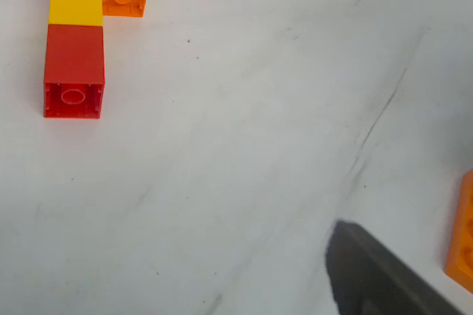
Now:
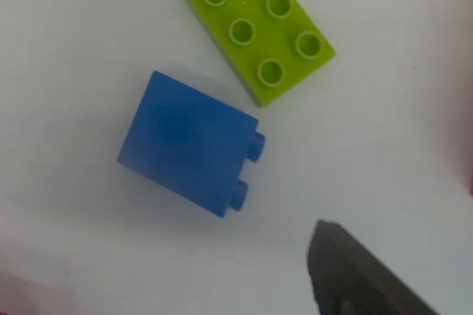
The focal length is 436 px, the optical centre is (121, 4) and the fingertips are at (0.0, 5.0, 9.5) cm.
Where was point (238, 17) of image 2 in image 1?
out of view
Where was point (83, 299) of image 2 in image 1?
out of view
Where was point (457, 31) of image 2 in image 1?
[30, 42]
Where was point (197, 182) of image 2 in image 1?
out of view
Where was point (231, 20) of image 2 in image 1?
out of view
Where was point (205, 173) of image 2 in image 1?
out of view
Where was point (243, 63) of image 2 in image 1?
out of view
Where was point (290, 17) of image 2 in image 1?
out of view
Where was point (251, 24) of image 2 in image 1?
out of view
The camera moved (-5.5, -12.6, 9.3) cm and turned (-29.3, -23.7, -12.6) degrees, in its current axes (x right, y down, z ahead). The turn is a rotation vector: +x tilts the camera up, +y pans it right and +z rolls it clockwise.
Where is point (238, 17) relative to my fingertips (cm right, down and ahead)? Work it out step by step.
Same point in image 1: out of view, so can't triangulate
Depth by eye ≈ 15.8 cm
Right of the camera = (x - centre x) * depth / focal length = (238 - 121) * 15.8 / 436 = 4.2 cm
Down from the camera = (y - centre y) * depth / focal length = (17 - 4) * 15.8 / 436 = 0.5 cm
From the fingertips = (right, down, depth) - fingertips = (4.2, 0.5, 15.8) - (0.0, 5.0, 9.5) = (4.2, -4.5, 6.3) cm
Would the fingertips close on that exact spot? no
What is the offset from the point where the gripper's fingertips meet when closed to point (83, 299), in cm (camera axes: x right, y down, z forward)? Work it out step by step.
Same point in image 1: out of view, so can't triangulate
Depth by eye ≈ 15.0 cm
Right of the camera ≈ -1.3 cm
Down from the camera ≈ 9.5 cm
From the fingertips = (right, down, depth) - fingertips = (-1.3, 9.5, 15.0) - (0.0, 5.0, 9.5) = (-1.3, 4.5, 5.5) cm
Would the fingertips close on that exact spot? no
